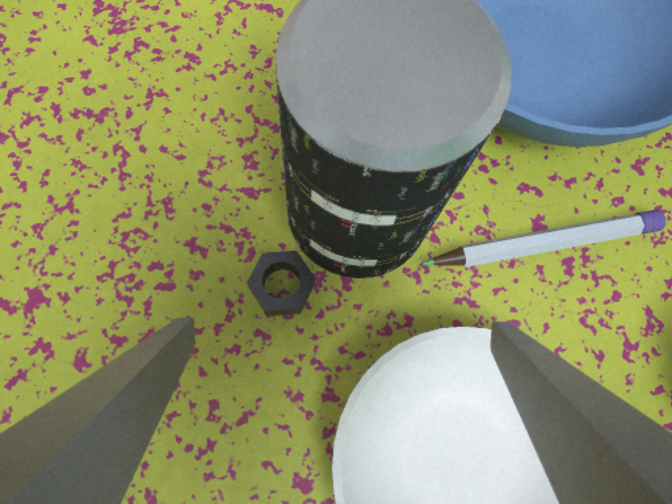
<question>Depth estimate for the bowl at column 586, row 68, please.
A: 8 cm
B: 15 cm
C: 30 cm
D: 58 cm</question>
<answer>C</answer>
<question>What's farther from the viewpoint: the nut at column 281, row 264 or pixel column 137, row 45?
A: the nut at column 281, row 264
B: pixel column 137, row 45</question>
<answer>B</answer>
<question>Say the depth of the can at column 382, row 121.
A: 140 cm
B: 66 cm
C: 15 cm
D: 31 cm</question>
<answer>C</answer>
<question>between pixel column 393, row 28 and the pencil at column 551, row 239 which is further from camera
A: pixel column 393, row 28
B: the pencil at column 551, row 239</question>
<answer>B</answer>
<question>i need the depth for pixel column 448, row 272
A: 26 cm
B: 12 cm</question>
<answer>A</answer>
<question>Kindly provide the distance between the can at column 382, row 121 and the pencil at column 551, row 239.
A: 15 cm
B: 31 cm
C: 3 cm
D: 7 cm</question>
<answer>A</answer>
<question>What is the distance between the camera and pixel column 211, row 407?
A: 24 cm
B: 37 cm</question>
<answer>A</answer>
